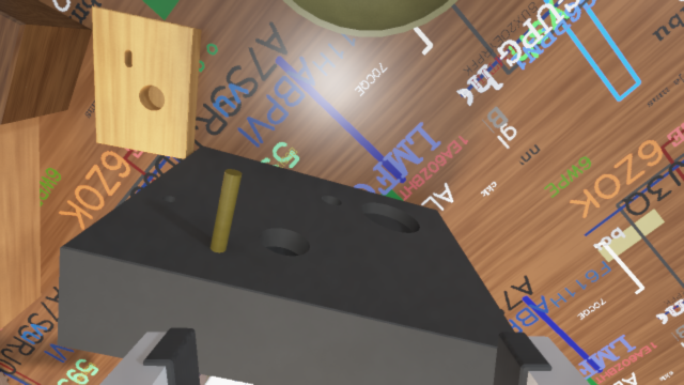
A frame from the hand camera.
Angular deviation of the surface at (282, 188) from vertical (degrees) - 0 deg
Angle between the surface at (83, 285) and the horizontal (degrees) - 0 deg
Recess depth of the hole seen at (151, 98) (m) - 0.012 m
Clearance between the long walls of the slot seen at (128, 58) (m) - 0.004 m
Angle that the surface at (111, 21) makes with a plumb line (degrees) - 90 deg
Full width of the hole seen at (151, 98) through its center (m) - 0.015 m
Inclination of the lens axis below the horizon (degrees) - 69 deg
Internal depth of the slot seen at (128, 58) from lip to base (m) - 0.007 m
